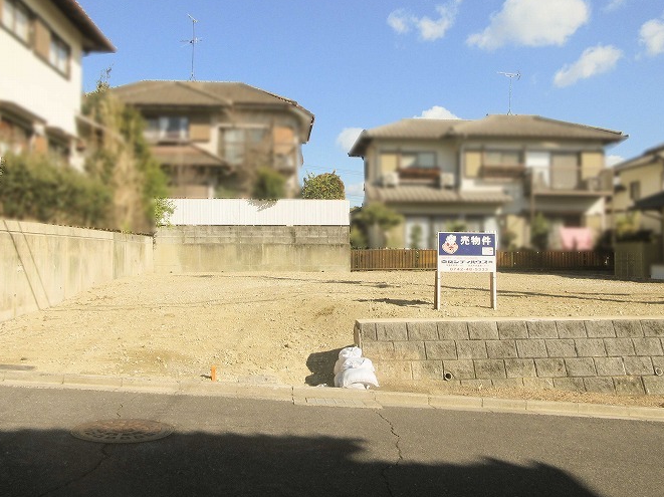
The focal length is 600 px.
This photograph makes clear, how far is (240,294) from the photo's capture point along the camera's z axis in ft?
39.5

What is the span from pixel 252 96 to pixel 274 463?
2.81 meters

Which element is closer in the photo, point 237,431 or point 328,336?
point 237,431

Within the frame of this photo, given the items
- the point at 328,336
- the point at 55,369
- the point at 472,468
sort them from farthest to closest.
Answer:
1. the point at 328,336
2. the point at 55,369
3. the point at 472,468

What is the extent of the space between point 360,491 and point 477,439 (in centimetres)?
198

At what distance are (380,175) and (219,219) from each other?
163 centimetres

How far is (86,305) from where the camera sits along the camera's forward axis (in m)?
11.3

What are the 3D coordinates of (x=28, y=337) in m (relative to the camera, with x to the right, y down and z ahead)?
(-4.63, 1.36, 9.20)

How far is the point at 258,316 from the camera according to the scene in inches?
408

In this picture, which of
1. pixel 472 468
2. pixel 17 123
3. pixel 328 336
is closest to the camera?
pixel 17 123

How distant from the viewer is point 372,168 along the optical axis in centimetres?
564

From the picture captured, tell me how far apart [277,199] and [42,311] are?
27.9 ft

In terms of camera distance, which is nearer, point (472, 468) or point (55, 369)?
point (472, 468)

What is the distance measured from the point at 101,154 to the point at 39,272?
8.17 meters

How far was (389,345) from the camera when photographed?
821 centimetres

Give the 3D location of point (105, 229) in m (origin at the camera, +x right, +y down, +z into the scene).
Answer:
(-1.95, -0.17, 5.18)

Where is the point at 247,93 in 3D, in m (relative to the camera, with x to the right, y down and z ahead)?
(-0.57, -1.04, 4.02)

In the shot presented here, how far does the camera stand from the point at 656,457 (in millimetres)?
5535

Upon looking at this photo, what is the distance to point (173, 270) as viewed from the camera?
35.6 ft

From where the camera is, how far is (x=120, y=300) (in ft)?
37.9

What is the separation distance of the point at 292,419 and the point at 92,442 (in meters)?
1.95

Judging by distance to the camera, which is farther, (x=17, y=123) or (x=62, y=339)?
(x=62, y=339)

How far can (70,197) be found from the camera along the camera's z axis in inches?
175
